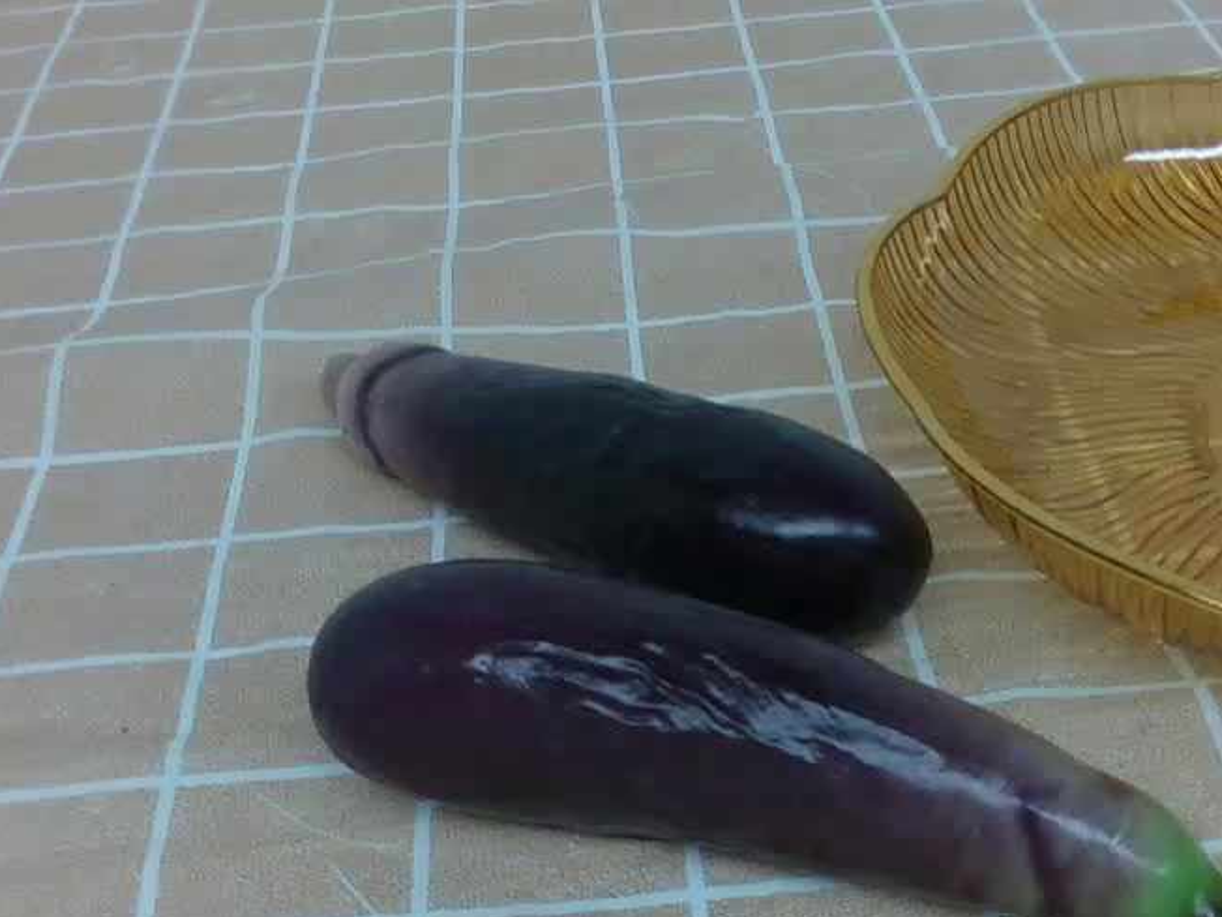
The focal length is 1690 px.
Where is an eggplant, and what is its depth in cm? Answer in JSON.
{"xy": [544, 694], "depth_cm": 27.8}
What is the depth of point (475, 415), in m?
0.352
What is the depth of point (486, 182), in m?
0.501
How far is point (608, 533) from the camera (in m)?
0.326
